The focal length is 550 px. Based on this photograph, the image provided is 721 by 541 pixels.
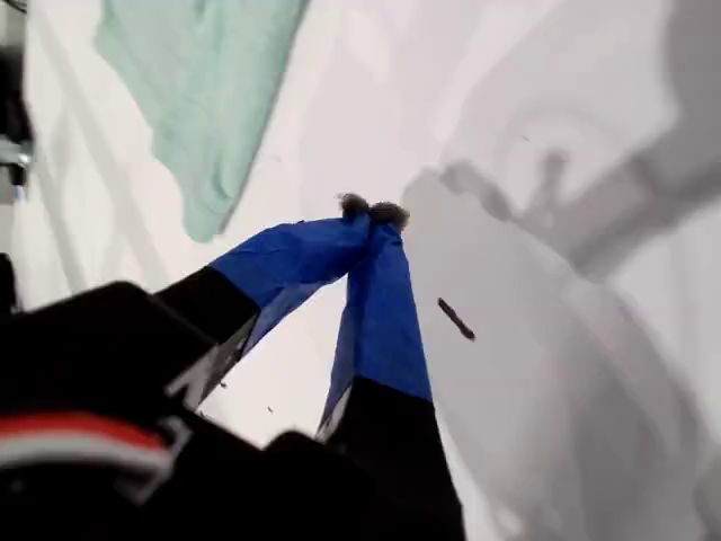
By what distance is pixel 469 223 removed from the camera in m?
0.180

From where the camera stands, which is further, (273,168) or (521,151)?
(273,168)

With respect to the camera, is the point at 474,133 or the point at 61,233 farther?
the point at 61,233

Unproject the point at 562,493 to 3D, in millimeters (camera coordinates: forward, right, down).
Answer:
(167, 62, 67)

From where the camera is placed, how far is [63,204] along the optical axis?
0.561 m

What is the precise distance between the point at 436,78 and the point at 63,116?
1.541 feet

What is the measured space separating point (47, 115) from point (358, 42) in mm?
492

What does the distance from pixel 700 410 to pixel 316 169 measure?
6.38 inches

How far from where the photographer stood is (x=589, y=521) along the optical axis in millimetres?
161

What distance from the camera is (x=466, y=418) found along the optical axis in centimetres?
19.1

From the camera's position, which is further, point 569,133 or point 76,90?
point 76,90

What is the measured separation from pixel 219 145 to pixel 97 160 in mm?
227

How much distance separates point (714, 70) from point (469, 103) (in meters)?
0.067

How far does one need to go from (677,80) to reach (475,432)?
0.120 metres

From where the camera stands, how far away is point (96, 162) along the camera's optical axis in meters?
0.468

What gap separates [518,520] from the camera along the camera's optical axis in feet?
0.590

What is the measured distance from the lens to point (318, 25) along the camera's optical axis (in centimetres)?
22.5

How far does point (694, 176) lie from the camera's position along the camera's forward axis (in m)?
0.131

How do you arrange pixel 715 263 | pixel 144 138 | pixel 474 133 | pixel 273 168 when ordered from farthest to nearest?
pixel 144 138, pixel 273 168, pixel 474 133, pixel 715 263

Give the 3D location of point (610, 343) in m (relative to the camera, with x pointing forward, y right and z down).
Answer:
(0.151, 0.069, 0.020)

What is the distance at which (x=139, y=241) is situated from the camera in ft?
1.348

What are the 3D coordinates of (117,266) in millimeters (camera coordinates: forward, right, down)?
(454, -195, -3)

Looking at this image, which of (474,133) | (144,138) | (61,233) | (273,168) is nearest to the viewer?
(474,133)
